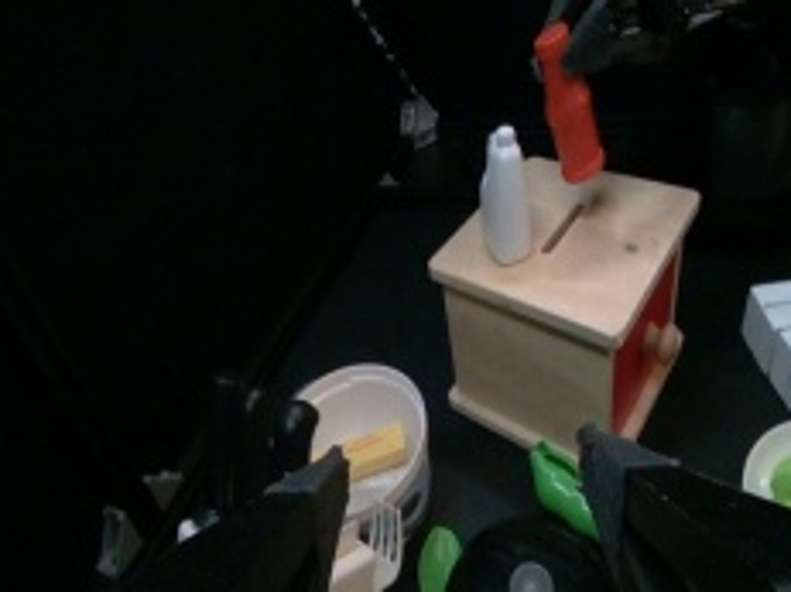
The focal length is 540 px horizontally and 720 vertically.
Does the white bottle at pixel (508, 224) surpass 1.6 cm in width? -> Yes.
